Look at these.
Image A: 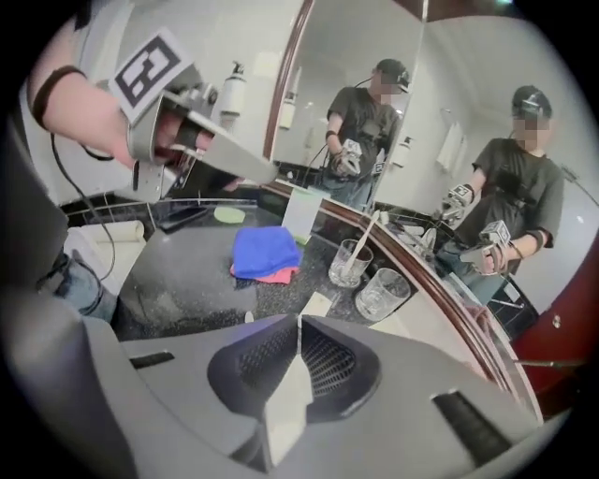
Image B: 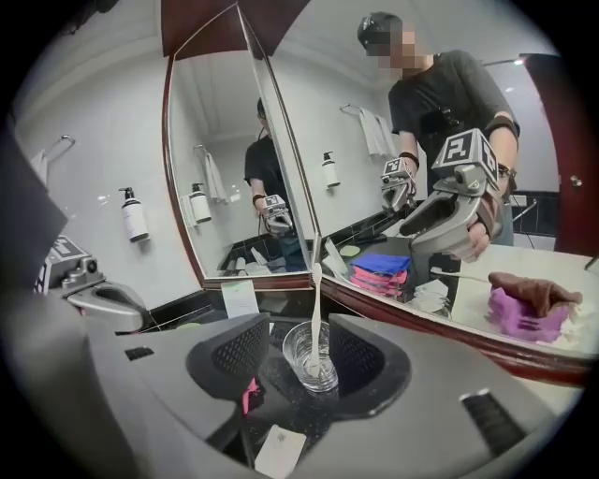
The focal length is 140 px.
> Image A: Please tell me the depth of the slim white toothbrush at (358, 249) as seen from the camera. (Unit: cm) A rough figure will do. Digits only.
32
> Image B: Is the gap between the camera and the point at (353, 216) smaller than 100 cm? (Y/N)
Y
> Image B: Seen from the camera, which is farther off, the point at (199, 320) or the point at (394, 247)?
point at (394, 247)
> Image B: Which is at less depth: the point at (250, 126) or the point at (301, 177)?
point at (301, 177)
